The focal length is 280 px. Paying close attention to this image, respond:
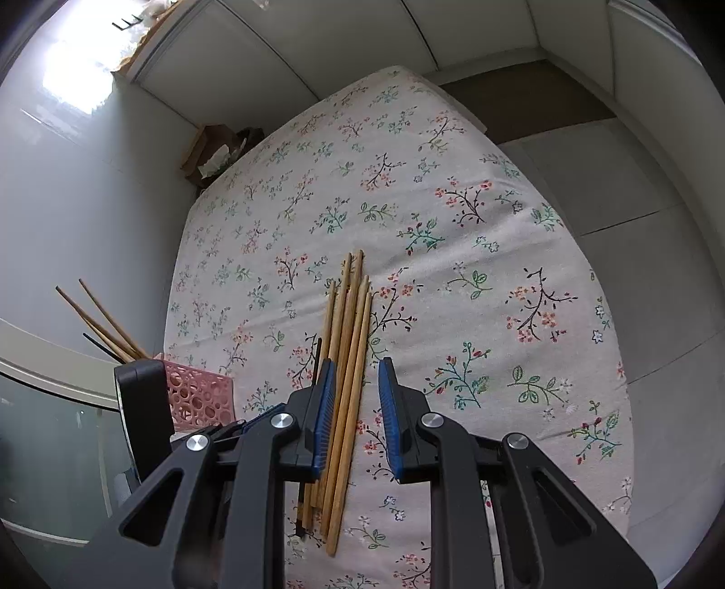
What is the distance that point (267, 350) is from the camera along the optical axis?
28.9cm

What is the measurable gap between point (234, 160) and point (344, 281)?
1.939 feet

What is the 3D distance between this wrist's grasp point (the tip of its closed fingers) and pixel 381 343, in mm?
95

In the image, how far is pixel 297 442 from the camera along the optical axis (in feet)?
0.22

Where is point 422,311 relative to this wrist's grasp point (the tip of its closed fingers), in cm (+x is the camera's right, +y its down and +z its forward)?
(4.9, -2.8, 8.3)

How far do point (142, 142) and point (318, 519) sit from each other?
0.97 meters

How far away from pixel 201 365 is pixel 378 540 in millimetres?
322

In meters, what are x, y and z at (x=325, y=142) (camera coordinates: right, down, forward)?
(-0.048, -0.230, 0.361)

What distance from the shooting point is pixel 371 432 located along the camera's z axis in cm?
20.0

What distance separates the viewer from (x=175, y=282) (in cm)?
47.0

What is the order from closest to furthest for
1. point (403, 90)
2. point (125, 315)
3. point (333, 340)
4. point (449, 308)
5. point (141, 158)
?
point (449, 308)
point (333, 340)
point (403, 90)
point (125, 315)
point (141, 158)

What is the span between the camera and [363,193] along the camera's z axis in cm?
28.8

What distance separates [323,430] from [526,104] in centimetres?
90.4

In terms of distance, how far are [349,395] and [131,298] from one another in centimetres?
59.0

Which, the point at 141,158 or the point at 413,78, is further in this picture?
the point at 141,158

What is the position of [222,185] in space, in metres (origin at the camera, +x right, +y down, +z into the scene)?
(-0.287, -0.243, 0.509)

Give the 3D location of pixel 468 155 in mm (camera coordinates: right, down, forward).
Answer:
(109, -142, 232)

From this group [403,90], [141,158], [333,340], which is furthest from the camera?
[141,158]

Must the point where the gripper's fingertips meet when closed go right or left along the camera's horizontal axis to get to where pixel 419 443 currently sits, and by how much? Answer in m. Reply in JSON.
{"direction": "right", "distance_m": 0.017}

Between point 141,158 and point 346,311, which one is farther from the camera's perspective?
point 141,158

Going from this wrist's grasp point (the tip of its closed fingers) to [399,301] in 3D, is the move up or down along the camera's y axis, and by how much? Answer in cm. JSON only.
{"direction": "up", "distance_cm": 3.6}

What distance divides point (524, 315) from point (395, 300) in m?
0.10

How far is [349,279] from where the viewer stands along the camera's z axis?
0.26 metres

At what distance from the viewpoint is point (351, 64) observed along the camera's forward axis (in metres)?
0.62

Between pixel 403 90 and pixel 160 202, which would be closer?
pixel 403 90

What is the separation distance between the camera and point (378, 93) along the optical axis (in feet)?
1.11

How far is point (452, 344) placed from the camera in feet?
0.63
